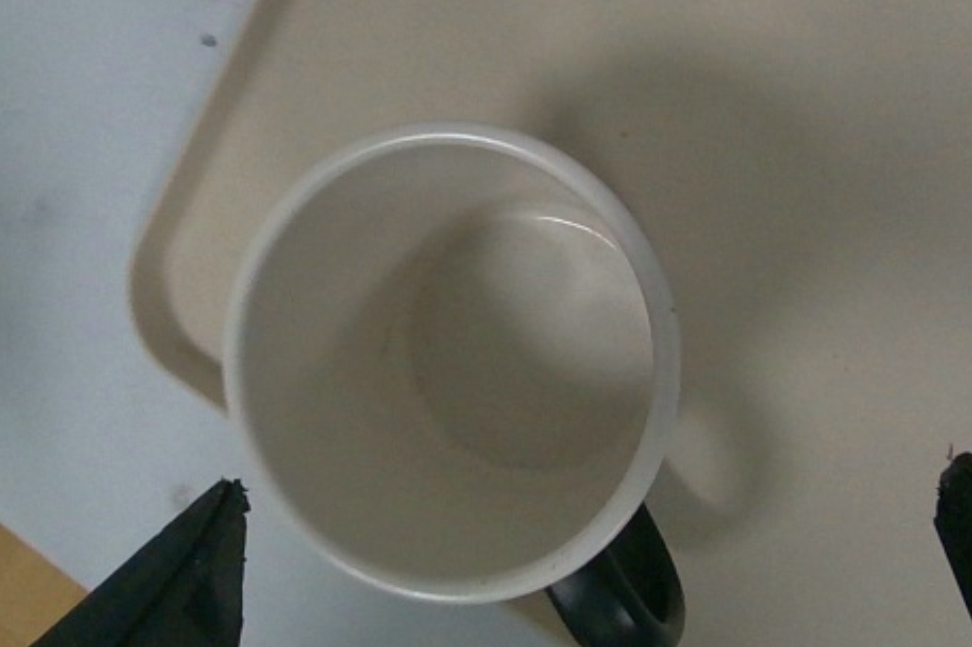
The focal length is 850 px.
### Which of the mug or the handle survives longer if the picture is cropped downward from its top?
The handle

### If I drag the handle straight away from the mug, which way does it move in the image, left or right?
Right

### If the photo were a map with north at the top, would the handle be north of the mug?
No

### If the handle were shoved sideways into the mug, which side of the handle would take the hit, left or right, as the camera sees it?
Left

